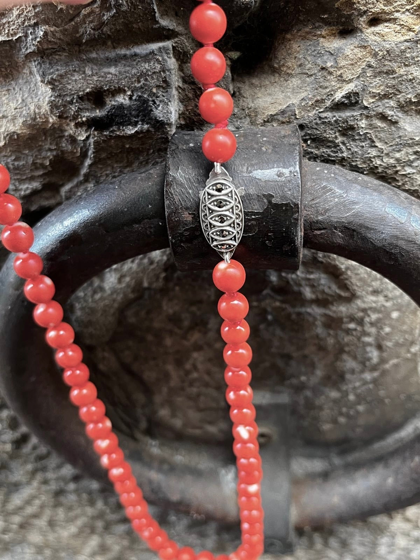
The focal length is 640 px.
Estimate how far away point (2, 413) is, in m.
0.187
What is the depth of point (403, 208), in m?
0.131
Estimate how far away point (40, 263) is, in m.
0.137
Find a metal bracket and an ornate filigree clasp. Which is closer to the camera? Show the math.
Metal bracket: at (275, 469), depth ≈ 17.7 cm
Ornate filigree clasp: at (221, 212), depth ≈ 12.2 cm
Comparison: 12.2 < 17.7
Closer to the camera: ornate filigree clasp
